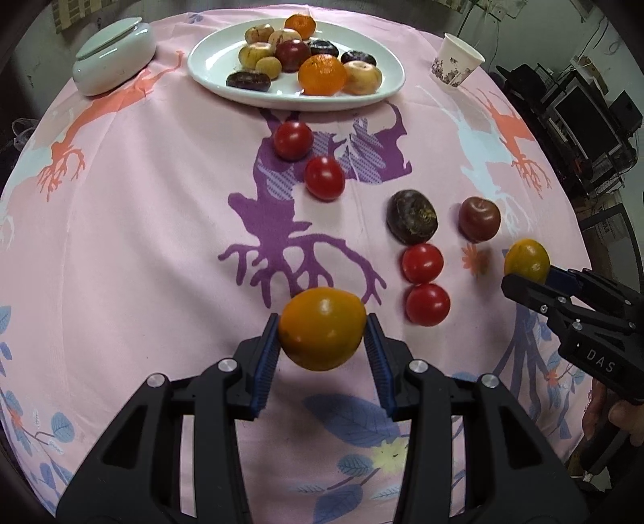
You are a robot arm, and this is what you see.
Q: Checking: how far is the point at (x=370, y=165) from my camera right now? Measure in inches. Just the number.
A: 7.9
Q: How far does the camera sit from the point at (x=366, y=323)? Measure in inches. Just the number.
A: 4.4
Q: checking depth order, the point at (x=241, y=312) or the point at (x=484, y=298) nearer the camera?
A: point at (x=241, y=312)
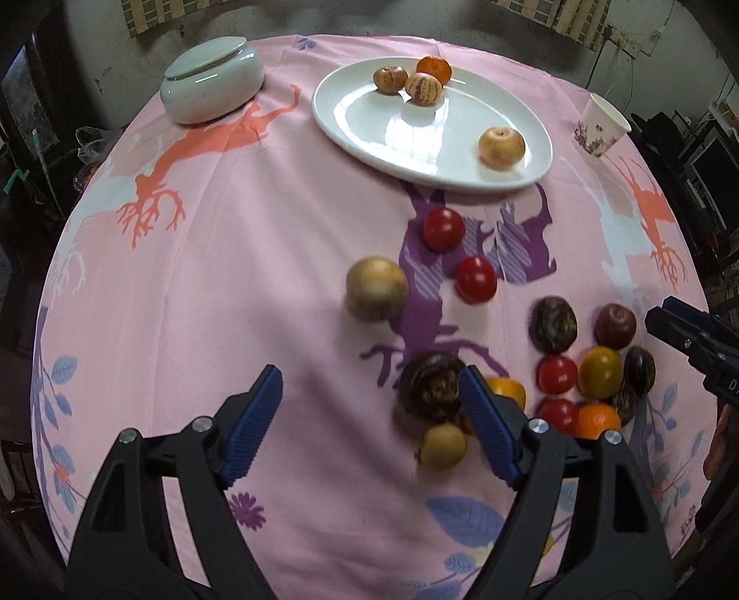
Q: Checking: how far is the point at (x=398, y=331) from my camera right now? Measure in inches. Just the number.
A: 7.1
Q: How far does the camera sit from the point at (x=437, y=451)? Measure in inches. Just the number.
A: 5.4
